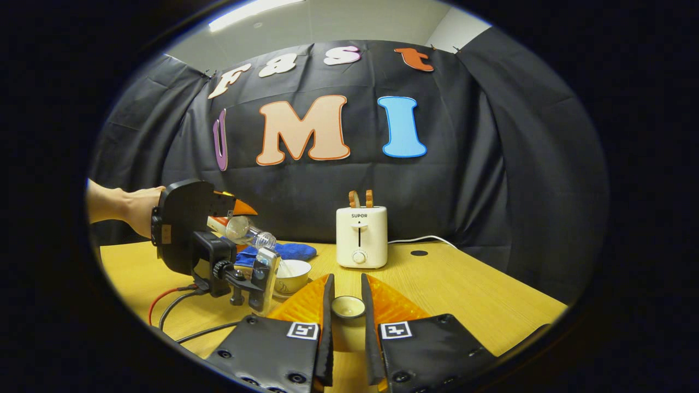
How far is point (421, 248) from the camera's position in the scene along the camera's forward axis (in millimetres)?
558

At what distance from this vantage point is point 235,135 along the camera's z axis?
62.6 centimetres

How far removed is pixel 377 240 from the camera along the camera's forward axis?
39.6 centimetres

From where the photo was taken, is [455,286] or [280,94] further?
[280,94]

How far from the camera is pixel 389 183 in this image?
0.612 metres

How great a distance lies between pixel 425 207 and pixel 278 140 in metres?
0.638

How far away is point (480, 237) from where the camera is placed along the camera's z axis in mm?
552

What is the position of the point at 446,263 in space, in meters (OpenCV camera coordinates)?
(0.261, 0.192, 0.391)

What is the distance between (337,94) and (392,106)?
0.236 metres

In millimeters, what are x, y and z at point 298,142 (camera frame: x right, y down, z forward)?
(-197, -253, 611)

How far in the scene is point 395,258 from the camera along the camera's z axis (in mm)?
482

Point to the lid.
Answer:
(348,307)

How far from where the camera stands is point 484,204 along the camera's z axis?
0.531 m

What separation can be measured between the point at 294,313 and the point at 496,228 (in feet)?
2.520

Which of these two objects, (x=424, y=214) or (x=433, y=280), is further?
(x=424, y=214)

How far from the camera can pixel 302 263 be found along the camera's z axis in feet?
0.980

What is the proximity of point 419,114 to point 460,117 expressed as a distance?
190mm

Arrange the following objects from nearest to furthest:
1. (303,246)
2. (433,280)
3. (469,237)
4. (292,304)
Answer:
(292,304)
(433,280)
(303,246)
(469,237)
